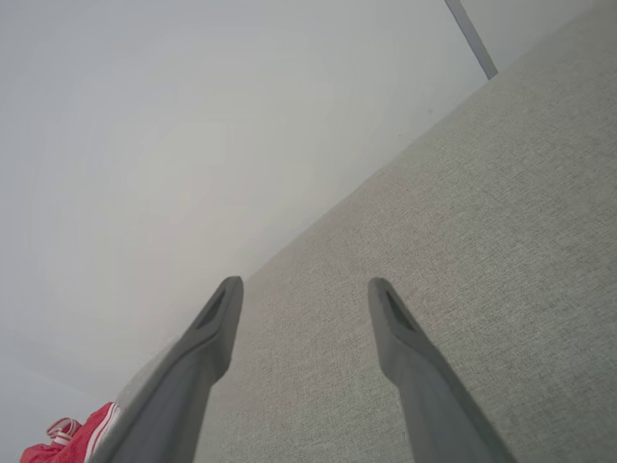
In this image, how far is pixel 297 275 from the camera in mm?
360

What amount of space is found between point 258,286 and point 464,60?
0.489 metres

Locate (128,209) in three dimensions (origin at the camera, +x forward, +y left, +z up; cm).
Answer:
(61.8, 35.6, 4.4)

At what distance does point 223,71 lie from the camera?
512 millimetres

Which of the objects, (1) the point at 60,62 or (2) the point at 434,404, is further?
(1) the point at 60,62

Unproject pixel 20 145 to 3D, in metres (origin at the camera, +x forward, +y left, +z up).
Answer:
(0.540, 0.514, 0.153)

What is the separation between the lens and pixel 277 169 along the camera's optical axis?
0.597 metres

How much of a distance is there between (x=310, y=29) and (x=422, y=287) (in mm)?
450

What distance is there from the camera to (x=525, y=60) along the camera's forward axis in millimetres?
358

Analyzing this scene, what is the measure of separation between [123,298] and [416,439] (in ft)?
2.646

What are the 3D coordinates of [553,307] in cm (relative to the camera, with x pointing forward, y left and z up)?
(16.2, -12.5, -3.9)

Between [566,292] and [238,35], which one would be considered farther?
[238,35]

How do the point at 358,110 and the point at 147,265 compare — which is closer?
the point at 358,110

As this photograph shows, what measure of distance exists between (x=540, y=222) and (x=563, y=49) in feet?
0.781

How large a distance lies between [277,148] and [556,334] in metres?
0.500

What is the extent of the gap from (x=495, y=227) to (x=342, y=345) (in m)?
0.136

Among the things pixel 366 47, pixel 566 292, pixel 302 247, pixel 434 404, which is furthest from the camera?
pixel 366 47

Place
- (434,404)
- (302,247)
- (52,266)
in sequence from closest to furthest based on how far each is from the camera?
(434,404), (302,247), (52,266)

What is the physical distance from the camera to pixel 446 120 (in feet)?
1.280

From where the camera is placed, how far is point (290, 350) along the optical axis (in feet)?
0.920

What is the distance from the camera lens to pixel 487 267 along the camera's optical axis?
0.201 meters

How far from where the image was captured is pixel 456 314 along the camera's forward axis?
7.71 inches

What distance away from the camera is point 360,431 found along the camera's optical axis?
0.191 metres
